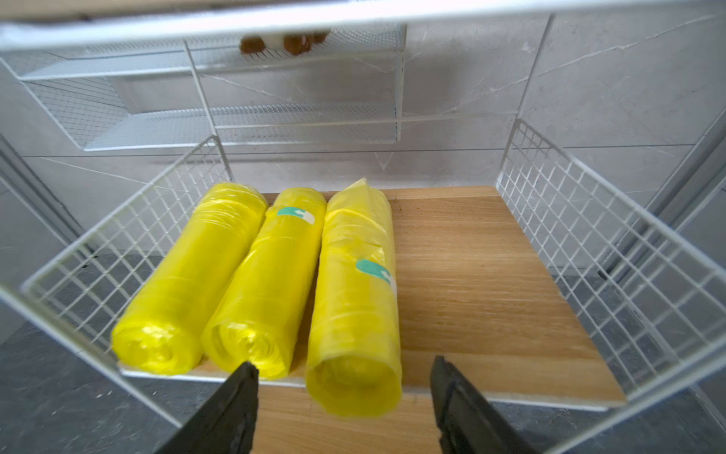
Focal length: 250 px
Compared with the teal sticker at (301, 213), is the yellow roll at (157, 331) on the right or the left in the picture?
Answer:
left
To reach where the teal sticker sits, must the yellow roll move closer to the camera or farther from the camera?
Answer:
farther
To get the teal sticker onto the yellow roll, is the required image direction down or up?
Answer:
down
